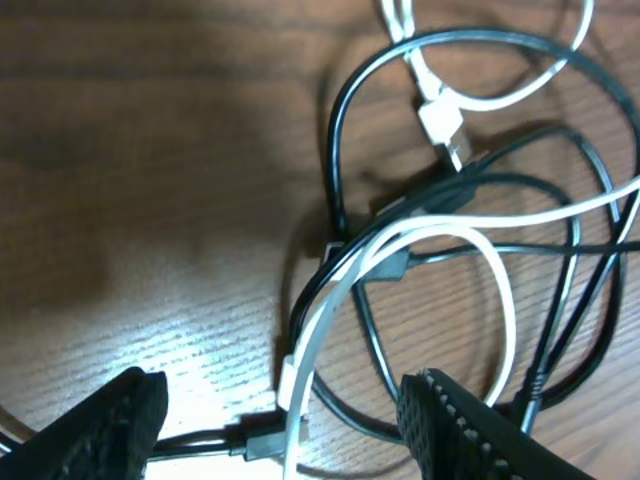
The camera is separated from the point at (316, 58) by 13 cm.
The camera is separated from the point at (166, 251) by 12 cm.
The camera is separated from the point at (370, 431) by 16 cm.
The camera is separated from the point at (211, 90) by 12 cm.
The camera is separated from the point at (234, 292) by 13 cm.
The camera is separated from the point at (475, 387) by 18 cm.
